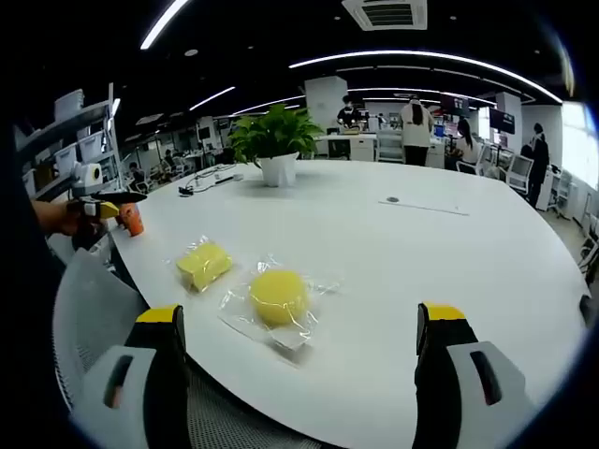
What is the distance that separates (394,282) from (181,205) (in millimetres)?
873

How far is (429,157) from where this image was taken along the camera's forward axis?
2.399 metres

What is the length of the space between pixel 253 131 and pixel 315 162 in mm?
582

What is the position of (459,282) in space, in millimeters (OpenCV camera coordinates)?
(267, 103, 241)

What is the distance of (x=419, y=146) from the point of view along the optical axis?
221.2 cm

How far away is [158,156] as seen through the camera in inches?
191.36

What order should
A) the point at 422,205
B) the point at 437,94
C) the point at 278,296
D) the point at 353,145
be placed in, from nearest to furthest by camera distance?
the point at 278,296 < the point at 422,205 < the point at 353,145 < the point at 437,94

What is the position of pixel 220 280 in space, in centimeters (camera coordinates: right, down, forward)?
(-14.9, 11.0, 33.2)

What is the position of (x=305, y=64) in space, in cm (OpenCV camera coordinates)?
(10.3, -341.2, 328.6)

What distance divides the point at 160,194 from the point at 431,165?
10.870 feet

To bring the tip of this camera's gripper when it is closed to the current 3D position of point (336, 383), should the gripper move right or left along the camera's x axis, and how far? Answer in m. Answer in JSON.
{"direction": "right", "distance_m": 0.027}

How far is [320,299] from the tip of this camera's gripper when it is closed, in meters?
0.161

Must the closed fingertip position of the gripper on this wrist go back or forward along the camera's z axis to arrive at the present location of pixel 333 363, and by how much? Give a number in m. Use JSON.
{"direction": "forward", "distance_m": 0.054}

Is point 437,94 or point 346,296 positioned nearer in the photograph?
point 346,296

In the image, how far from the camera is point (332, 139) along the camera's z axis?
3.510 metres

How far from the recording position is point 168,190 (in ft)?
3.733

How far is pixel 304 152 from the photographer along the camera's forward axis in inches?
29.43

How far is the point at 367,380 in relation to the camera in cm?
15.4

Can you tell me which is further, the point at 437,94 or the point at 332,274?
the point at 437,94

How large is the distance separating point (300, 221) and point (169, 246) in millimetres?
374

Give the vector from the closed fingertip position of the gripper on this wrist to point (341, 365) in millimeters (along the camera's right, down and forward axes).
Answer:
(35, 110, 50)

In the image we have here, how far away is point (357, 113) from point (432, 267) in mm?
4403

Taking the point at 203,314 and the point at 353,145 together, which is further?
the point at 353,145

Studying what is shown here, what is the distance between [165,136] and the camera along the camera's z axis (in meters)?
4.771

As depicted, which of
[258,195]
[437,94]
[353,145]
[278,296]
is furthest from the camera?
[437,94]

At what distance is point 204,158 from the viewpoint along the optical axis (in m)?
4.954

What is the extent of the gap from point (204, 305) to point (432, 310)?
0.316 metres
